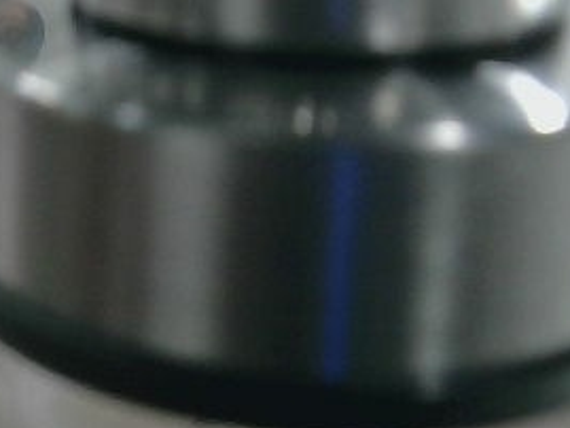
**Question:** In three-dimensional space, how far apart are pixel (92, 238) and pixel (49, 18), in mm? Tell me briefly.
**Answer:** Looks like 122 mm.

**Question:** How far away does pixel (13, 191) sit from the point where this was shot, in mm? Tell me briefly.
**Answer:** 336 mm or so.

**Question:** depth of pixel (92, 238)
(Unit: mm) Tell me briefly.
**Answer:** Approximately 322 mm.

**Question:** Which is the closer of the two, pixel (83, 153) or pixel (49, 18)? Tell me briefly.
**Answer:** Pixel (83, 153) is closest.

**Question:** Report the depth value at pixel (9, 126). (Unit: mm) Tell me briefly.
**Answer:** 337 mm.

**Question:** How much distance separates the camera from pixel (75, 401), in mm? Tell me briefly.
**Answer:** That's 305 mm.

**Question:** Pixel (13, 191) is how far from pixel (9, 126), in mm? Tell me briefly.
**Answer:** Roughly 23 mm in a straight line.

